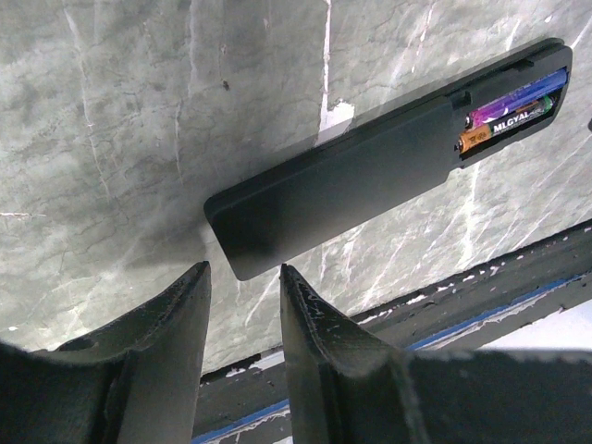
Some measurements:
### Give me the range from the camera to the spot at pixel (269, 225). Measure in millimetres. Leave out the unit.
140

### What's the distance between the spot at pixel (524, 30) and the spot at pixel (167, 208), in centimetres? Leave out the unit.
14.5

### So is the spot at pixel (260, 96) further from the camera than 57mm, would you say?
Yes.

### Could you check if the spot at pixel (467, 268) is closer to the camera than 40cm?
Yes.

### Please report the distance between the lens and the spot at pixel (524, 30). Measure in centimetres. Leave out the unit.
15.4

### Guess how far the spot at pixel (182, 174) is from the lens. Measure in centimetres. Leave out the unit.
12.7

